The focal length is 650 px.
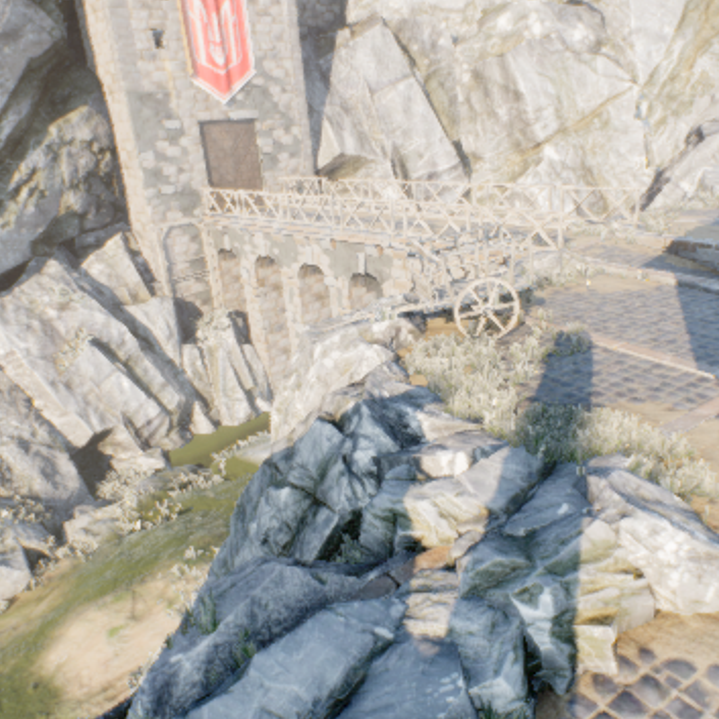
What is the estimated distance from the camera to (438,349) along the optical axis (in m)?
11.4

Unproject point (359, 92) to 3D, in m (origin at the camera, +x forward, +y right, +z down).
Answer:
(34.88, 0.08, -14.35)

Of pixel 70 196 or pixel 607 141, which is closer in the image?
pixel 70 196

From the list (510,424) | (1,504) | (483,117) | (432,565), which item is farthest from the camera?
(483,117)

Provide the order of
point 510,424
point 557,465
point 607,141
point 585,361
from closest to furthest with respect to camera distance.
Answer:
point 557,465, point 510,424, point 585,361, point 607,141

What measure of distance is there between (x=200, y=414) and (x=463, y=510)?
2283 centimetres

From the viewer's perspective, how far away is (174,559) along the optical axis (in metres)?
18.0

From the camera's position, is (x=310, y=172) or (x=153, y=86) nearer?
(x=153, y=86)

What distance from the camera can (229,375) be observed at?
28875mm

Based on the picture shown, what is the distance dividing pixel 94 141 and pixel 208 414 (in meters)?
12.2

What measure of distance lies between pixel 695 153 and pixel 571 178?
598 cm

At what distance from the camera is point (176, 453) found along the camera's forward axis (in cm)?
2677

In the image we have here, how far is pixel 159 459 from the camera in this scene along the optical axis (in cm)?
2598

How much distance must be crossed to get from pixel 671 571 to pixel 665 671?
827mm

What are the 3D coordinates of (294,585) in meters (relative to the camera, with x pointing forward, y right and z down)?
(5.84, -0.56, 2.00)

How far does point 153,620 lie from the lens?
53.7ft

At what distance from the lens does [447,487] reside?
6.83 metres

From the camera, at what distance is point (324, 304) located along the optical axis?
1069 inches

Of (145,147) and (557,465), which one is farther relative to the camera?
(145,147)

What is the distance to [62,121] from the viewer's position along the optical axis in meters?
26.4

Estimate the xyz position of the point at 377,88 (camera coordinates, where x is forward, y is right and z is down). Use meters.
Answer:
(35.01, 1.07, -14.65)

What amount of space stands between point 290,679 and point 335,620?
64cm

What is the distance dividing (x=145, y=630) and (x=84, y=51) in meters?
23.6
